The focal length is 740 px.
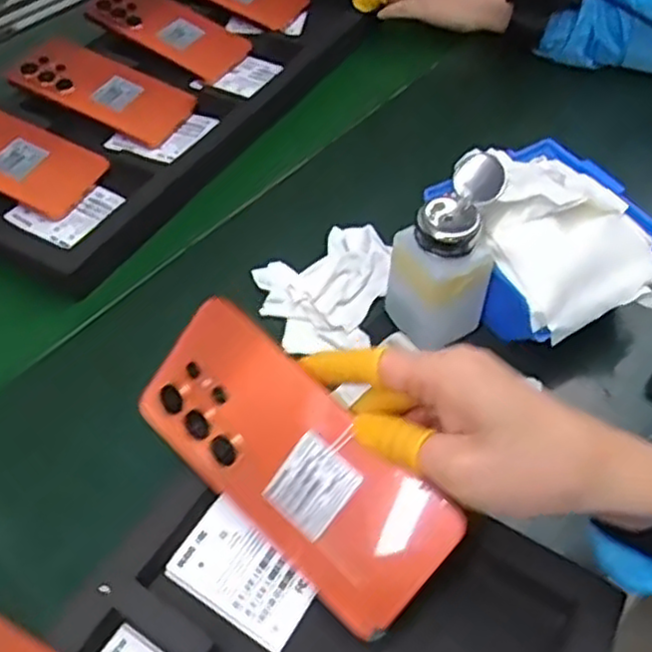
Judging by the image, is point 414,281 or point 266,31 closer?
point 414,281

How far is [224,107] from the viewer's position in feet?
2.208

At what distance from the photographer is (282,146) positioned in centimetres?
62.9

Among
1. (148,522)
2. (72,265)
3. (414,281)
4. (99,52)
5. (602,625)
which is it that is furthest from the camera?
(99,52)

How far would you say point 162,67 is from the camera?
0.700 m

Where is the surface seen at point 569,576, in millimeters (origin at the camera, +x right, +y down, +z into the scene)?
(115, 119, 356)

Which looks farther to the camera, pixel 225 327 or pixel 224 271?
pixel 224 271

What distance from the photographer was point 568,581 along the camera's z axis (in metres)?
0.355

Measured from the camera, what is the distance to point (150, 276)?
1.865ft

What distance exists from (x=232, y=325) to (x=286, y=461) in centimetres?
7.3

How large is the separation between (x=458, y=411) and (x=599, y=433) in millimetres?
60

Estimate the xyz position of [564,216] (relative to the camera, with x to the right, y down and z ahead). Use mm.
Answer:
(158, -72, 487)

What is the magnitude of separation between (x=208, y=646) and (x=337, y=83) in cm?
50.2

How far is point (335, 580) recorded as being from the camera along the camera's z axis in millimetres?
356

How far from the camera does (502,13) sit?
67.6 centimetres

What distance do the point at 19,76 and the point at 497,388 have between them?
56.8 centimetres

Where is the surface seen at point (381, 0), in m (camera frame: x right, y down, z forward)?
(0.055, -0.322, 0.718)

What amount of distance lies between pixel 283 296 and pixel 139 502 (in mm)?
179

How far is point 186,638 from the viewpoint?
0.351 m

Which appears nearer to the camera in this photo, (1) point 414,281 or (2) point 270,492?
(2) point 270,492

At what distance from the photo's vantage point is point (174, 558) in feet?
1.265

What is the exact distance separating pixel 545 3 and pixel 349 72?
0.613 ft

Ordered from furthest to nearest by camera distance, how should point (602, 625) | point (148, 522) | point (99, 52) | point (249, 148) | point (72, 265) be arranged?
point (99, 52) > point (249, 148) > point (72, 265) > point (148, 522) > point (602, 625)
